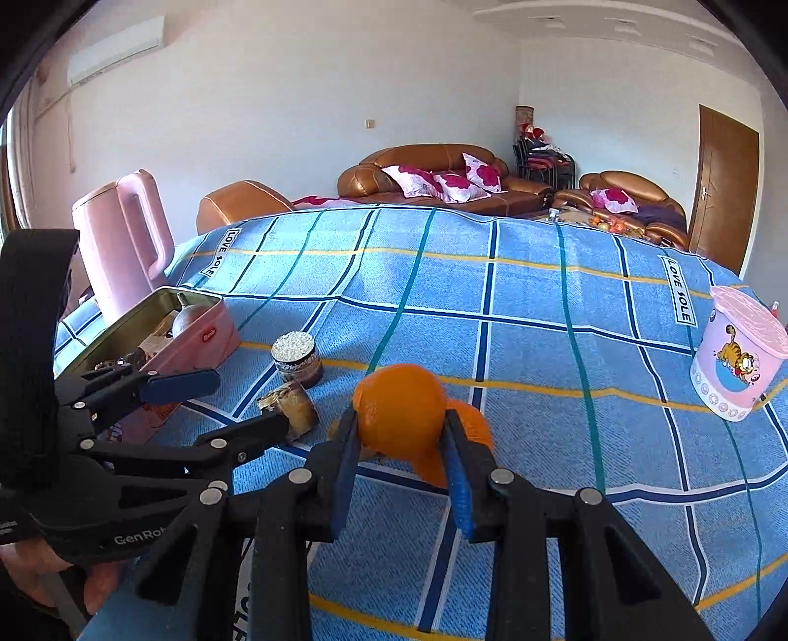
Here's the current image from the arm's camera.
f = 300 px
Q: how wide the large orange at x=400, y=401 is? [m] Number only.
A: 0.033
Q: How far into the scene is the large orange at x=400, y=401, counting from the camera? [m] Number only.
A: 0.104
